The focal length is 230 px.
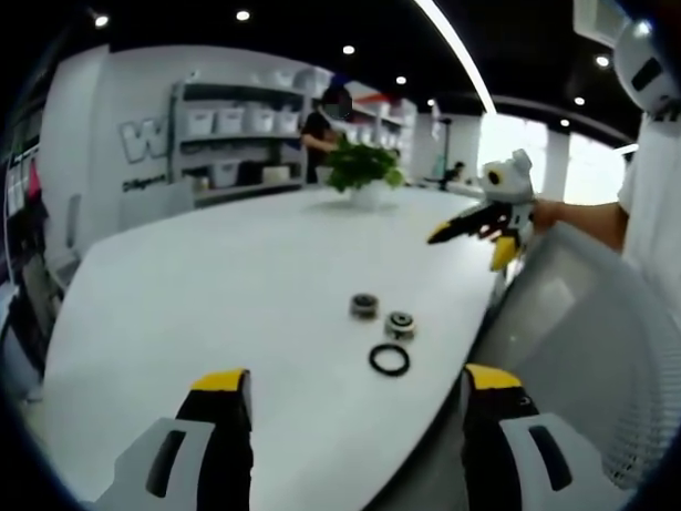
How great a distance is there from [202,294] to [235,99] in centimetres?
265.0

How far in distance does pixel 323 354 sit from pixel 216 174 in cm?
238.0

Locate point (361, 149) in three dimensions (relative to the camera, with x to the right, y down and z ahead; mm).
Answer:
(83, -441, 906)

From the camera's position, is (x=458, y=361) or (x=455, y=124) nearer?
(x=458, y=361)

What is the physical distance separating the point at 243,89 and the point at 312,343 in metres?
2.508

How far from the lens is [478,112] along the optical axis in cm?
380.4

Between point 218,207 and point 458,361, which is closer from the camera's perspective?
point 458,361

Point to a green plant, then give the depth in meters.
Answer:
(364, 167), 0.889 meters

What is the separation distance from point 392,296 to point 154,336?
377mm

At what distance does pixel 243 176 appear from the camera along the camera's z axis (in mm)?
2305

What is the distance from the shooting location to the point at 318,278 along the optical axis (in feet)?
1.381

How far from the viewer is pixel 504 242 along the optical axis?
230 millimetres

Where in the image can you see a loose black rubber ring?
(388, 360)

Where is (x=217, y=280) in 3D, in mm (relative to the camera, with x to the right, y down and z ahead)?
(-229, 46, 395)

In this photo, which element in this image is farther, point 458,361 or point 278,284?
point 278,284

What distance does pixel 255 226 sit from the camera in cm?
71.4

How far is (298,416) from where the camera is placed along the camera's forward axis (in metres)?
0.178

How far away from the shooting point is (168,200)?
962mm

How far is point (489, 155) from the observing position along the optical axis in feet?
12.877
